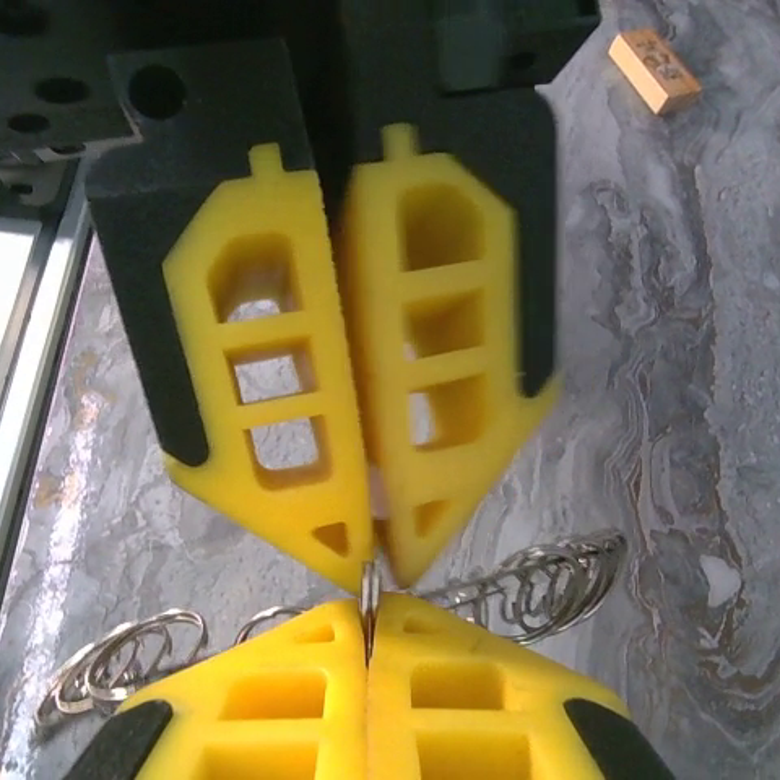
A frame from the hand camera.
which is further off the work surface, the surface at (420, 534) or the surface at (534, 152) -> The surface at (534, 152)
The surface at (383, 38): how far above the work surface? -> 0.214 m
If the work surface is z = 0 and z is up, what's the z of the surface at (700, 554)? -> 0.000 m
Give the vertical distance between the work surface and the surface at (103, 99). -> 0.199 m
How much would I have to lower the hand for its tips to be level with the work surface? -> 0.162 m
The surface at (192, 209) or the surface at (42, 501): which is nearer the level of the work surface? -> The surface at (42, 501)
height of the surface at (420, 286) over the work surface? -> 0.195 m
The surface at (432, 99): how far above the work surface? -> 0.210 m
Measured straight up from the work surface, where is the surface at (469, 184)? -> 0.203 m
